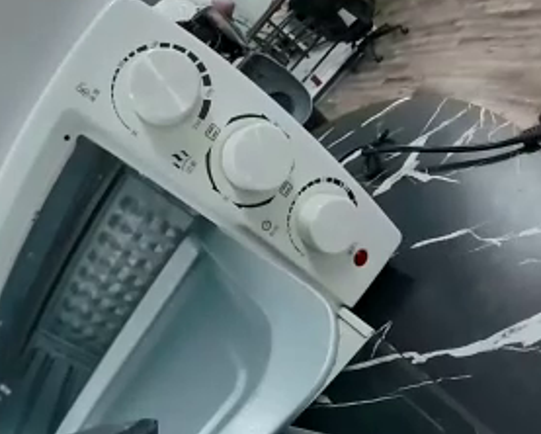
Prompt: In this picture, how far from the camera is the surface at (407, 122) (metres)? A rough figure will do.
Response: 0.37 metres

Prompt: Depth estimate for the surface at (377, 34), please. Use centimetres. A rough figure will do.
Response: 269 centimetres

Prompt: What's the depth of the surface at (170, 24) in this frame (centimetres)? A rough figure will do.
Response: 15 centimetres

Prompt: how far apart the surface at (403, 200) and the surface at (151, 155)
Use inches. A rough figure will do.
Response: 9 inches

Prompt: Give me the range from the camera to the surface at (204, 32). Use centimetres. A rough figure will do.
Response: 142 centimetres

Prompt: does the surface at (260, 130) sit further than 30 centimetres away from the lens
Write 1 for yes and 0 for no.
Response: 0

